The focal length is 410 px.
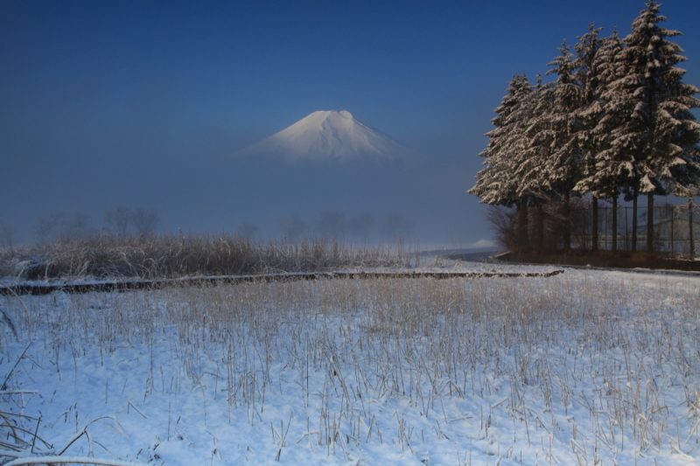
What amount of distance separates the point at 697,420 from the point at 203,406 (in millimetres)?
3954

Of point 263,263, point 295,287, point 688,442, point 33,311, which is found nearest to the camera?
point 688,442

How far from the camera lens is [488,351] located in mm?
4812

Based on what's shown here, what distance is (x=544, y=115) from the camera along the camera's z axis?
66.5ft

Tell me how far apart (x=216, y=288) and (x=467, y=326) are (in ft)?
15.9

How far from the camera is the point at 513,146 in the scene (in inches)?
867

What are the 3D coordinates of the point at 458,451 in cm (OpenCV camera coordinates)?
(77, 154, 290)

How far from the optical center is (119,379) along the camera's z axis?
13.4 ft

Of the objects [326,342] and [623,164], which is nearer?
[326,342]

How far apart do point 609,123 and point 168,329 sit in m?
18.8

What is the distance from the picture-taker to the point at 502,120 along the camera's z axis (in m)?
25.4

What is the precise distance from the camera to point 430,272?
11055 mm

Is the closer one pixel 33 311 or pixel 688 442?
pixel 688 442

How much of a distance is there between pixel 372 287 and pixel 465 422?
5.06m

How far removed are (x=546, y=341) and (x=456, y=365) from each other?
1556mm

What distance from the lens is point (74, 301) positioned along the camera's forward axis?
727cm

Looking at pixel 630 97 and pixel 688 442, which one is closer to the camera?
pixel 688 442

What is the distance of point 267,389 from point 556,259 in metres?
17.8

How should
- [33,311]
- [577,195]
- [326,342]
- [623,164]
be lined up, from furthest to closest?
[577,195]
[623,164]
[33,311]
[326,342]

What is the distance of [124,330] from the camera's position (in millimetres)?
5578

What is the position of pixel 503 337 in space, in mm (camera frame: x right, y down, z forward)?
(2018, 1368, 5426)

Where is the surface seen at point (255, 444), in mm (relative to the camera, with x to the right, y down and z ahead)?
(-688, 1535, 2992)

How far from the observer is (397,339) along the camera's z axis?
4984mm
